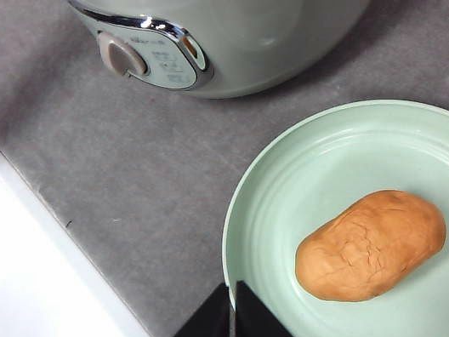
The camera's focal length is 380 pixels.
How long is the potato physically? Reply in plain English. The estimate for the length of the potato is 9 cm.
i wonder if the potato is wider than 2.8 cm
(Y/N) Y
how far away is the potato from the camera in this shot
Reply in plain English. Along the camera's viewing axis, the potato is 22 cm out.
